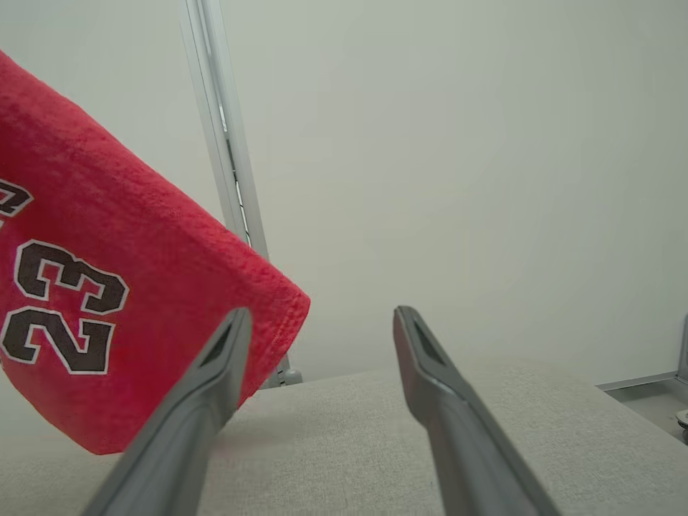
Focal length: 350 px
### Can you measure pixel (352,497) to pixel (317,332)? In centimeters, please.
48.4 cm

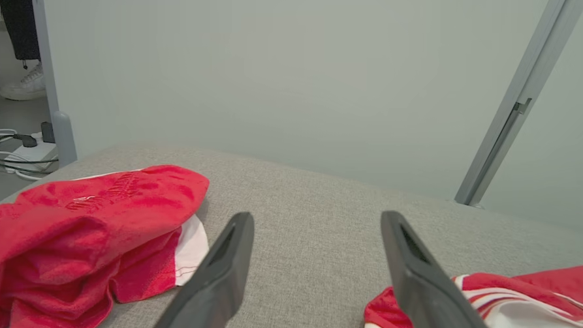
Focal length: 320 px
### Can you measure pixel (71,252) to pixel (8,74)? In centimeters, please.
193.5 cm

